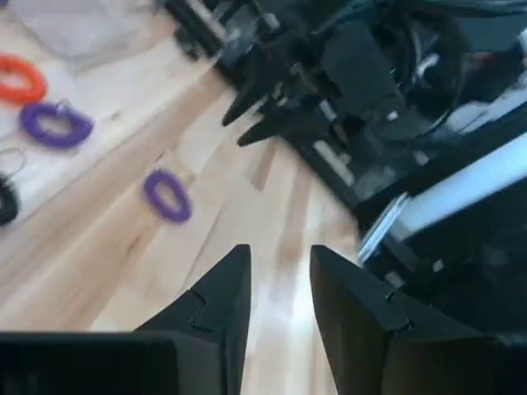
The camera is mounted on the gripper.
(1) Can I get the width of the purple keychain at pixel x=36, y=110? Reply in plain English.
Solution: I'd put it at 2 inches.
